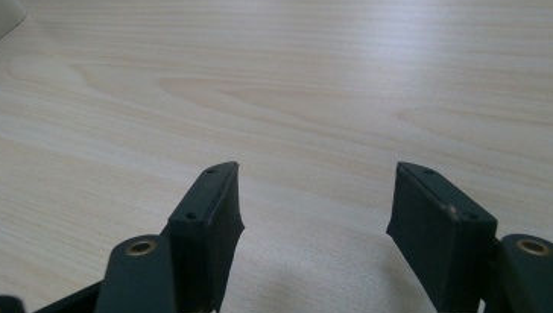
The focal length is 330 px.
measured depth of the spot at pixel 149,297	2.1 in.
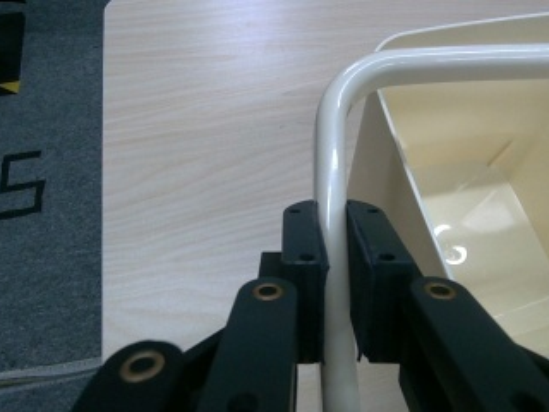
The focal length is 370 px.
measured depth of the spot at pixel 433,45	7.3 in.
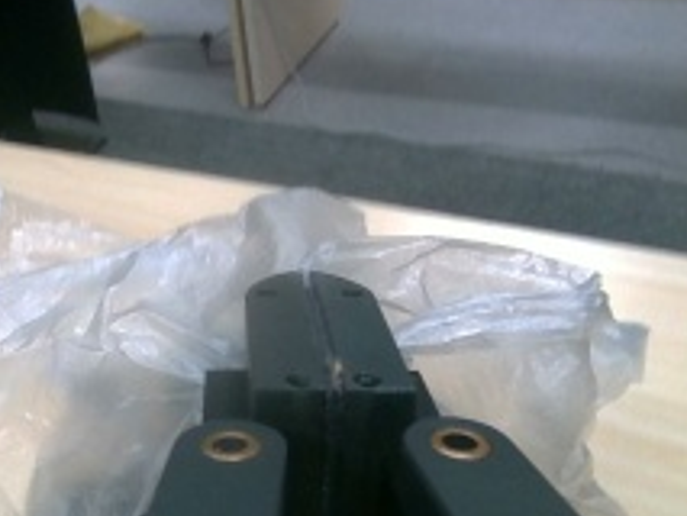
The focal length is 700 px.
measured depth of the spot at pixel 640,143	64.6 in.
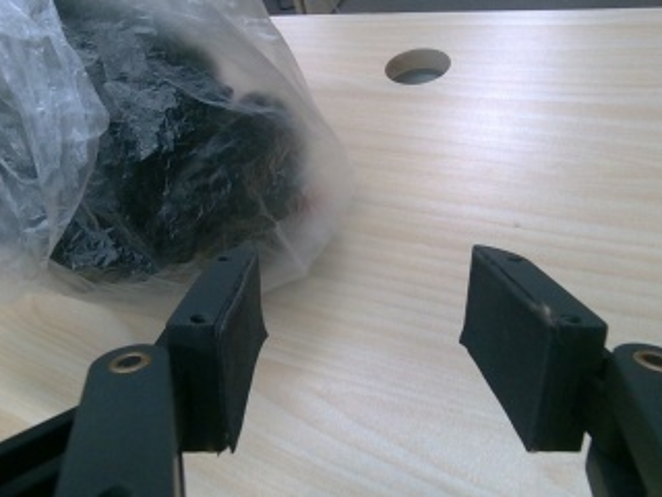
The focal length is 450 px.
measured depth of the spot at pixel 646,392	2.4 in.
